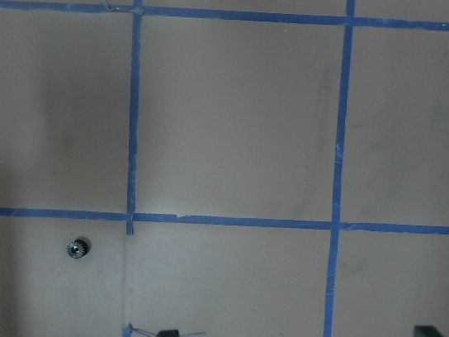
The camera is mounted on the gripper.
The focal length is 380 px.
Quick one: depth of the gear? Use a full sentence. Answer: Looking through the camera, the gear is about 455 mm away.
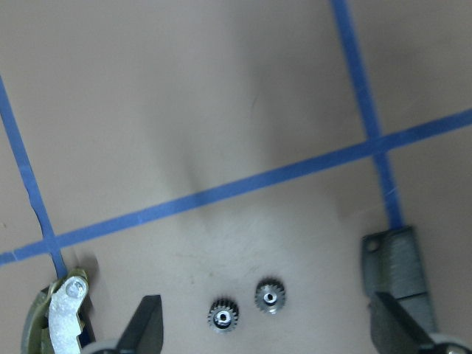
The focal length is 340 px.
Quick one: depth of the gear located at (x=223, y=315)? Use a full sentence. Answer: Looking through the camera, the gear located at (x=223, y=315) is about 255 mm away.
